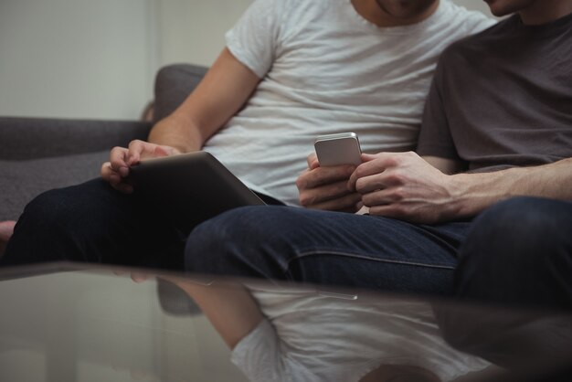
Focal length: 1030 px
- Give the depth of the silver smartphone at (338,149) relative to the camera. Round it.
- 1.4 m
- what is distance of the digital tablet at (190,187) to the camera
Round it.
- 1.4 m
